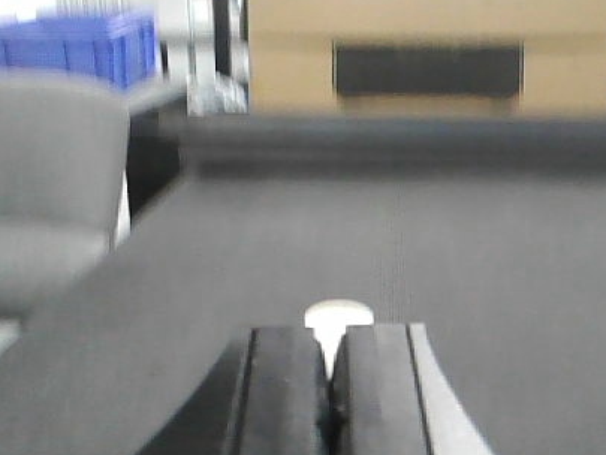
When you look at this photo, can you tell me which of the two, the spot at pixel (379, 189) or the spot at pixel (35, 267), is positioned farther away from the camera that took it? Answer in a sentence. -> The spot at pixel (35, 267) is the more distant one.
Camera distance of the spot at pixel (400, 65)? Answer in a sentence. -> Its depth is about 0.951 m.
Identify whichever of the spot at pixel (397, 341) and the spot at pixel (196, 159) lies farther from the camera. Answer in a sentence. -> That would be the spot at pixel (196, 159).
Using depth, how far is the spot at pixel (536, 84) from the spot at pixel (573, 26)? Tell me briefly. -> Around 0.085 m.
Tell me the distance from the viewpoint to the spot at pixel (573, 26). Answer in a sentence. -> The spot at pixel (573, 26) sits about 0.917 m away.
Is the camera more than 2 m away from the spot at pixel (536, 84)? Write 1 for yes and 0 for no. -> 0
